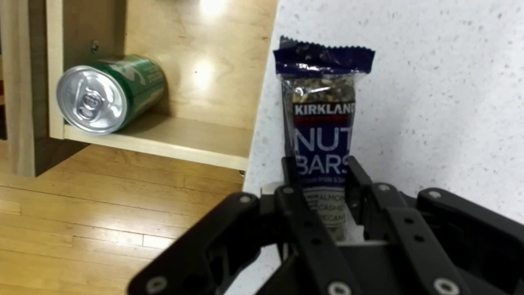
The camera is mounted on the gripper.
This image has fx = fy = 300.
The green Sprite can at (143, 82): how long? It's about 11cm long.
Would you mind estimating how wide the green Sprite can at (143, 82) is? Probably around 6cm.
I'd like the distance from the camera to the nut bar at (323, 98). Close to 13cm.
